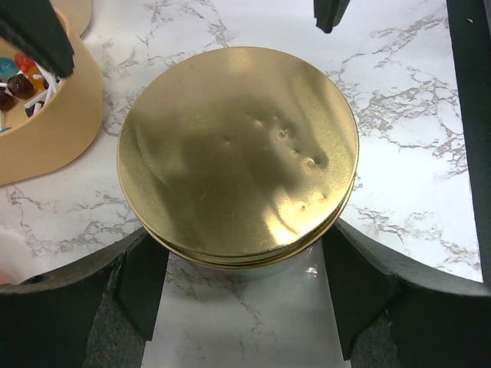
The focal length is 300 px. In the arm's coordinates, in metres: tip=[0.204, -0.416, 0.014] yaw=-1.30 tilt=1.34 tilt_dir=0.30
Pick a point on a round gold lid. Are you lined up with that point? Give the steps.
Round gold lid: pixel (238, 147)
Spot straight below the gripper: (246, 222)
Error right in the image ≈ 0.005 m, after correcting for the viewing angle (in raw pixels, the point is left of the landing spot)
Error up in the image ≈ 0.006 m
Image right, in the arm's axes = (cos(yaw), sin(yaw)) = (cos(-1.30), sin(-1.30)) = (0.267, -0.964)
Image up, in the arm's axes = (-sin(yaw), cos(yaw)) = (0.964, 0.267)
Move = error right × image right + error up × image up = 0.005 × (0.267, -0.964) + 0.006 × (0.964, 0.267) = (0.007, -0.003) m
New position = tip + move = (0.204, -0.416) + (0.007, -0.003) = (0.211, -0.419) m
Length of the move = √(0.007² + (-0.003)²) = 0.008 m
Lined up (within 0.02 m)? 0.008 < 0.02, so yes
